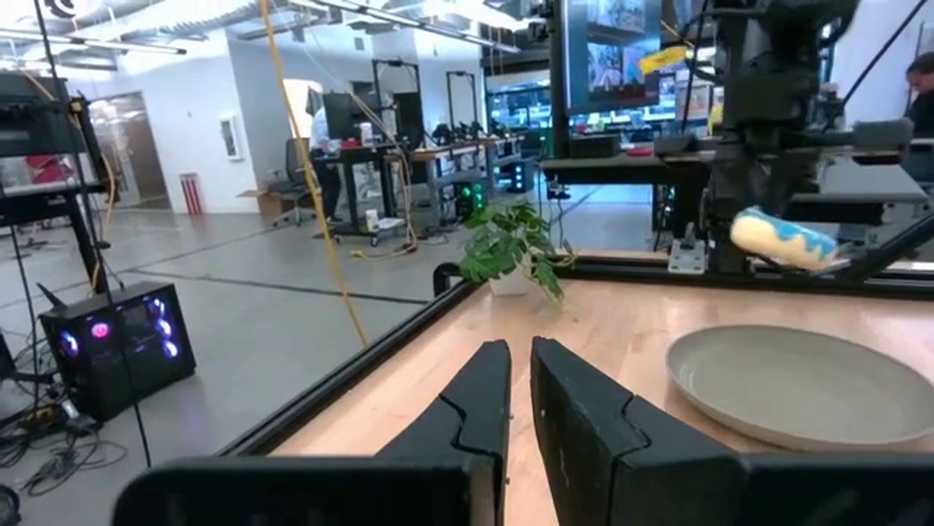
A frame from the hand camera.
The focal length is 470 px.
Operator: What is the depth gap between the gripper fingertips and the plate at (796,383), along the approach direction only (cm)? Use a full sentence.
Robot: The approach-axis offset between the TCP and the plate at (796,383) is 27.2 cm.
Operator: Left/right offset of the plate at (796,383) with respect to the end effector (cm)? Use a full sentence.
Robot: The left-right offset of the plate at (796,383) with respect to the end effector is 28.7 cm right.
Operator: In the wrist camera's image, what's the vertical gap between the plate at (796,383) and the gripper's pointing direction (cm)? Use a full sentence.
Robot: In the gripper's frame, the plate at (796,383) sits relative to its pointing line, up or down, at 19.1 cm down.
